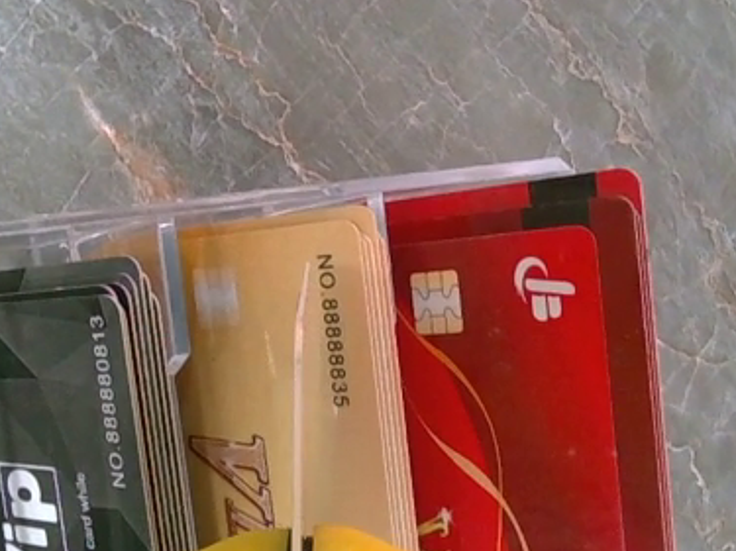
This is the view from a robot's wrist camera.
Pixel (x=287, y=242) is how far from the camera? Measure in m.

~0.124 m.

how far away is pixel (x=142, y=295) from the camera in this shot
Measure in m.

~0.115 m.

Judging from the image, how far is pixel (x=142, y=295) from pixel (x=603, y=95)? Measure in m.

~0.151 m.

